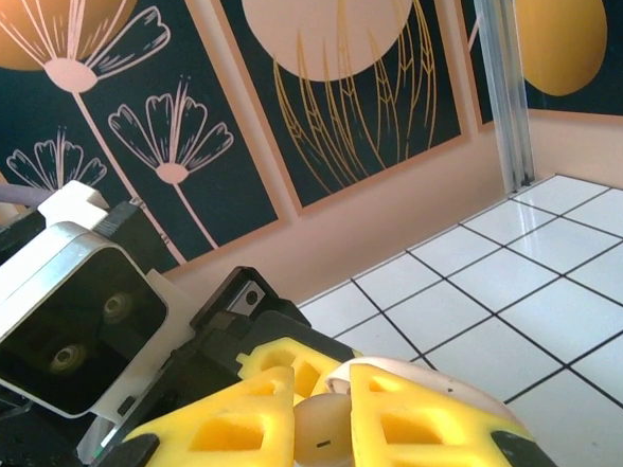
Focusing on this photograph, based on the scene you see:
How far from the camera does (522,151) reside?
74.6 centimetres

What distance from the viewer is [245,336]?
14.5 centimetres

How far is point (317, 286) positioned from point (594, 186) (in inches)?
17.99

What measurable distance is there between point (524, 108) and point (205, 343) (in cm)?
73.4

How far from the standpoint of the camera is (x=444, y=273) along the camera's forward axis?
1.916ft

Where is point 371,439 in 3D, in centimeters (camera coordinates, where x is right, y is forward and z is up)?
(0.9, 6.1, -3.0)

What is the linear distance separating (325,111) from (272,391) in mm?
604

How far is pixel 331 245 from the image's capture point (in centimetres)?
71.2

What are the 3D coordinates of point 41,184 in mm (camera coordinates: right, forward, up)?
(-360, 554, 65)

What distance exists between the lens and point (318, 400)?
92 mm

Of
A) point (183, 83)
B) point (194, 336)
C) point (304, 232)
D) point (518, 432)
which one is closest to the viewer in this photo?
point (518, 432)

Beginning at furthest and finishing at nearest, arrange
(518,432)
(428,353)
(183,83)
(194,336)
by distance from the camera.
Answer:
1. (183,83)
2. (428,353)
3. (194,336)
4. (518,432)

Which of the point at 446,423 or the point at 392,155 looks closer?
the point at 446,423

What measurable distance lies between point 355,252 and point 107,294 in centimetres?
62.8

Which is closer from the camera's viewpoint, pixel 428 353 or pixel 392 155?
pixel 428 353

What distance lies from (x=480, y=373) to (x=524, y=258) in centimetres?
20.1

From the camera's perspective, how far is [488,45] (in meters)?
0.673

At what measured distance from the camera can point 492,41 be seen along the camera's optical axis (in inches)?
26.29

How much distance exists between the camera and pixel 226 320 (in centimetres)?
15.3

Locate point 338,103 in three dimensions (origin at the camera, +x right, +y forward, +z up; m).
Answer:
(0.041, 0.643, 0.200)

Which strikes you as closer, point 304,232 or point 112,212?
point 112,212

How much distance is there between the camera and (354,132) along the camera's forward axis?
0.666m

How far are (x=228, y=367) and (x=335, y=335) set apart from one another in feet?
1.408
